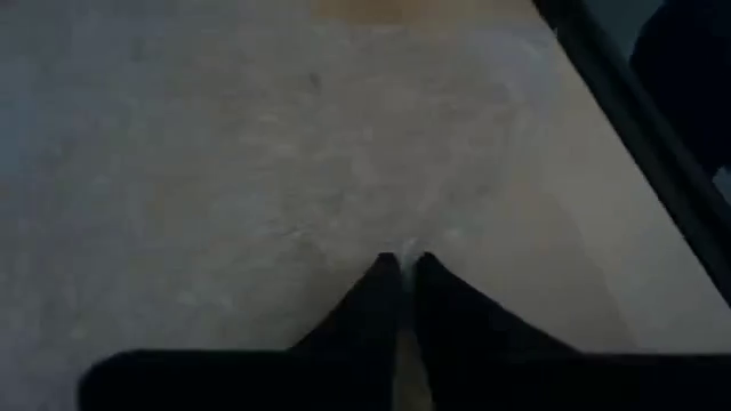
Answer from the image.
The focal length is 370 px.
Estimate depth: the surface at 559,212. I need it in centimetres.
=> Estimated at 10.2 cm.
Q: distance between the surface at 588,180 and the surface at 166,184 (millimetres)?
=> It comes to 116 mm.
